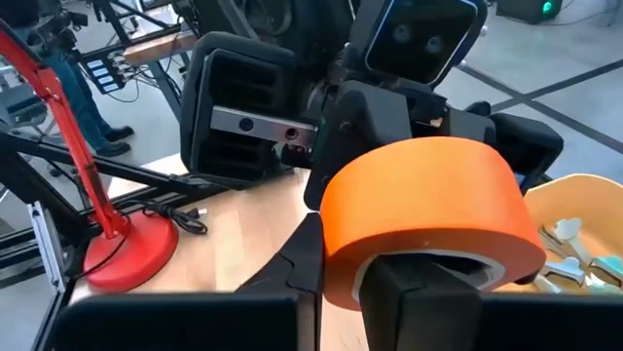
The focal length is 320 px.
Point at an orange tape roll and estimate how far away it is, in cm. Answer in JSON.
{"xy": [422, 198], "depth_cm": 7.3}
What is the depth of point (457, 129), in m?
0.134
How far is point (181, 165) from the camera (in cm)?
68.9
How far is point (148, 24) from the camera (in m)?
1.817
